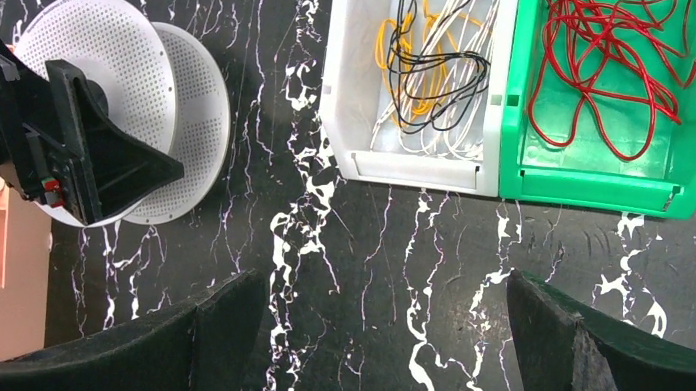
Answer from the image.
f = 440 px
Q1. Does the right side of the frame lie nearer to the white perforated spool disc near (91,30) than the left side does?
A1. no

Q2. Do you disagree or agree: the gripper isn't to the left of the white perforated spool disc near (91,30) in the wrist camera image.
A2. agree

